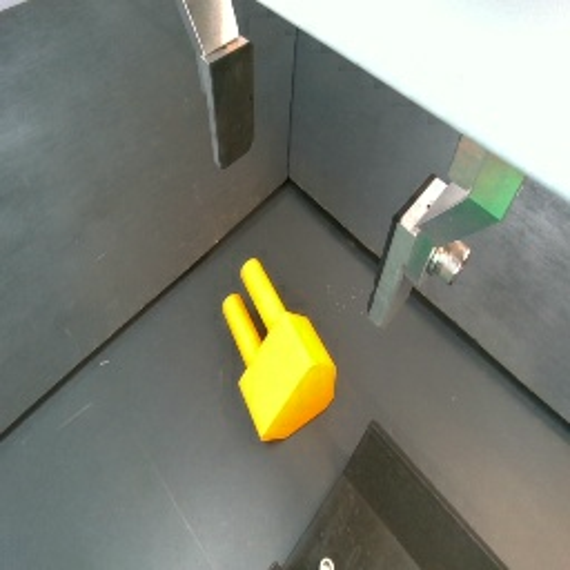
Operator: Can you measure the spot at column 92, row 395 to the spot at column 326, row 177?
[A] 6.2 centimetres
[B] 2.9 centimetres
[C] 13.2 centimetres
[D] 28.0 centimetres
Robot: [D]
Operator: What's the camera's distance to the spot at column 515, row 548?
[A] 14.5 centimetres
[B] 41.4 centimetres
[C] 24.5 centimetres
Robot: [C]
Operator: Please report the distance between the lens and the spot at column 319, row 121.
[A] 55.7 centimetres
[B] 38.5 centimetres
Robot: [B]
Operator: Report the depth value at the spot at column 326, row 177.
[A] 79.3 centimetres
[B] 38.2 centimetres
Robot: [B]
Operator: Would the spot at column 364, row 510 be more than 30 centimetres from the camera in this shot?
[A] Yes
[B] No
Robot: [B]
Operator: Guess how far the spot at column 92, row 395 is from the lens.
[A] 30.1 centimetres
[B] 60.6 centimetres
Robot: [A]
